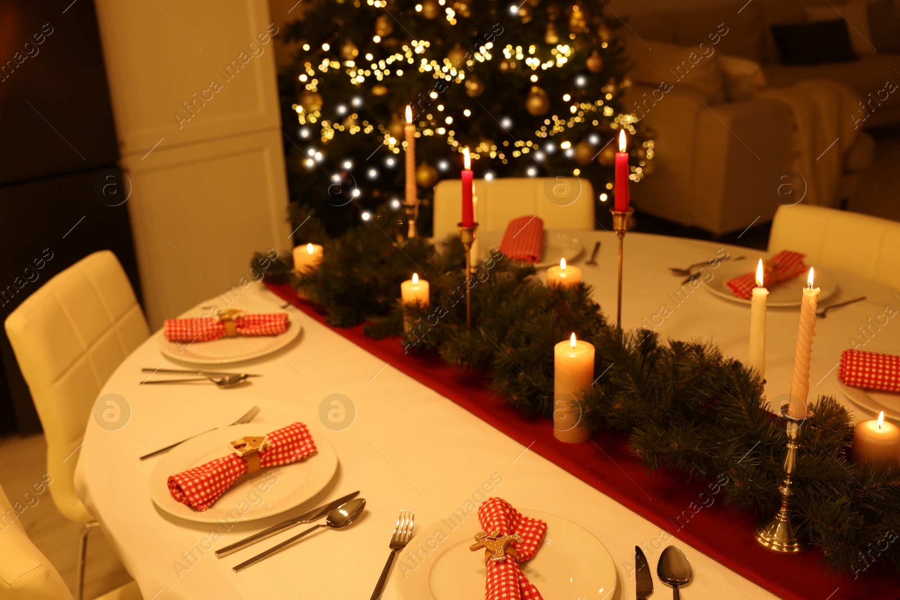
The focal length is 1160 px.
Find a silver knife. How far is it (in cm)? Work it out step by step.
Position in the image: (284, 526)
Endpoints: (216, 554), (358, 495)
Size in pixels = √((358 - 216)² + (554 - 495)²) = 154 px
True size ≈ 19.9 cm
Depth = focal length · true size / size in pixels = 1160 · 19.9 / 154 = 149.9 cm
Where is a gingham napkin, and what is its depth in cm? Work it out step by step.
Position in the image: (235, 466)
Endpoints: (172, 495), (310, 436)
Size in pixels = √((310 - 172)² + (495 - 436)²) = 150 px
True size ≈ 20.1 cm
Depth = focal length · true size / size in pixels = 1160 · 20.1 / 150 = 155.4 cm
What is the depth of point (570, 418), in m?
1.63
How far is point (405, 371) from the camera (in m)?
1.90
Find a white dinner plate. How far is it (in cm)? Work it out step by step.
Position in the image: (246, 486)
Endpoints: (148, 482), (336, 469)
Size in pixels = √((336 - 148)² + (482 - 469)²) = 188 px
True size ≈ 25.5 cm
Depth = focal length · true size / size in pixels = 1160 · 25.5 / 188 = 157.3 cm
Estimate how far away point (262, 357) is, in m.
1.98
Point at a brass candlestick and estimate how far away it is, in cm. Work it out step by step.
Position in the image: (782, 520)
Endpoints: (778, 553), (786, 405)
Size in pixels = √((786 - 778)² + (553 - 405)²) = 148 px
True size ≈ 17.9 cm
Depth = focal length · true size / size in pixels = 1160 · 17.9 / 148 = 140.3 cm
